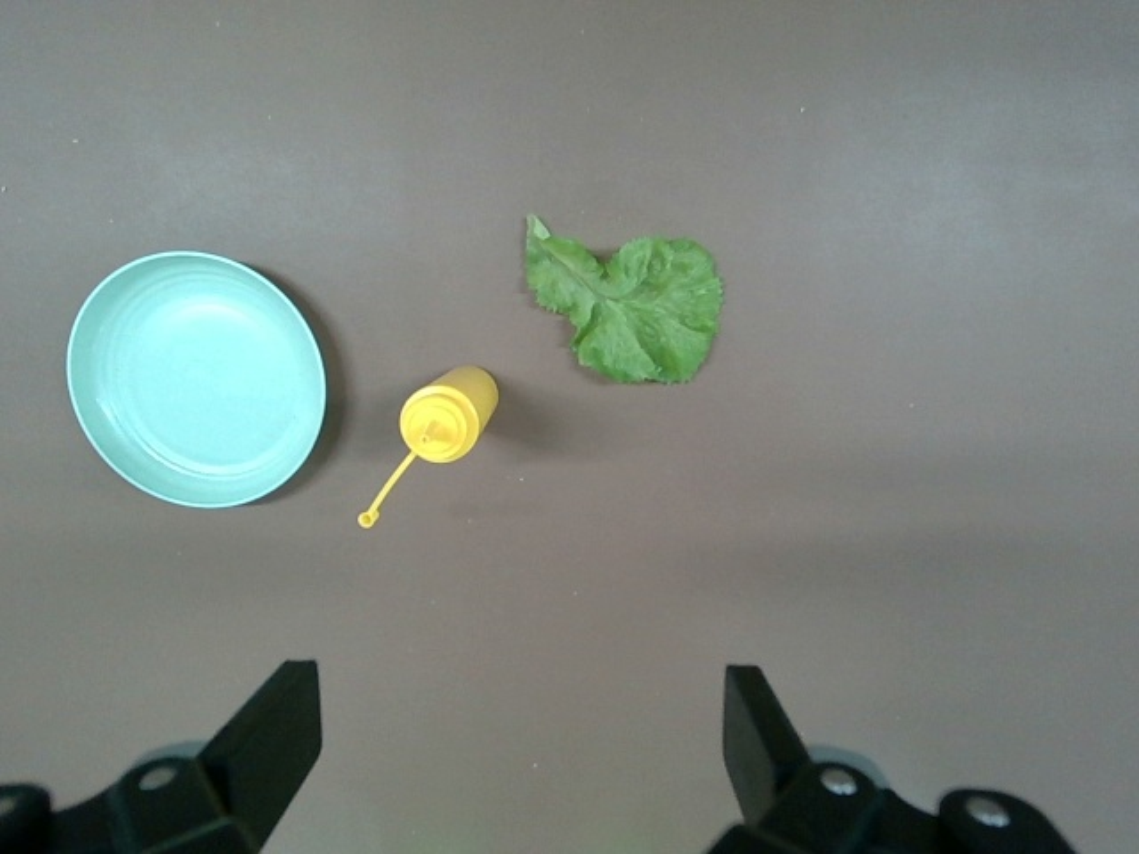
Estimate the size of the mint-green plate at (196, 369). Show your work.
Physical size ≈ 19.9 cm
Edges: (101, 284), (291, 474)
Apparent size = √((291 − 101)² + (474 − 284)²) = 269 px
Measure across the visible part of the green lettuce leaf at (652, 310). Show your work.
Physical size ≈ 14.3 cm
Edges: (534, 292), (717, 320)
Apparent size = √((717 − 534)² + (320 − 292)²) = 185 px
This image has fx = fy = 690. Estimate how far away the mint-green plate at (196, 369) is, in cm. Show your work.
Distance from the camera = focal length × physical size ÷ apparent size = 690 × 19.9 ÷ 269 = 51.0 cm
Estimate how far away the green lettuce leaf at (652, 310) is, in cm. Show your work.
Distance from the camera = focal length × physical size ÷ apparent size = 690 × 14.3 ÷ 185 = 53.3 cm
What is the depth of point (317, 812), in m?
0.633
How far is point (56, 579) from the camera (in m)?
0.587
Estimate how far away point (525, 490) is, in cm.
56.8
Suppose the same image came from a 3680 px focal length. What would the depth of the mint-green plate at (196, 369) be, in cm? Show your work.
Distance from the camera = focal length × physical size ÷ apparent size = 3680 × 19.9 ÷ 269 = 272.2 cm
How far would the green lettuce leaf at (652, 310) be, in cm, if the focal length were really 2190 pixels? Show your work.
Distance from the camera = focal length × physical size ÷ apparent size = 2190 × 14.3 ÷ 185 = 169.3 cm
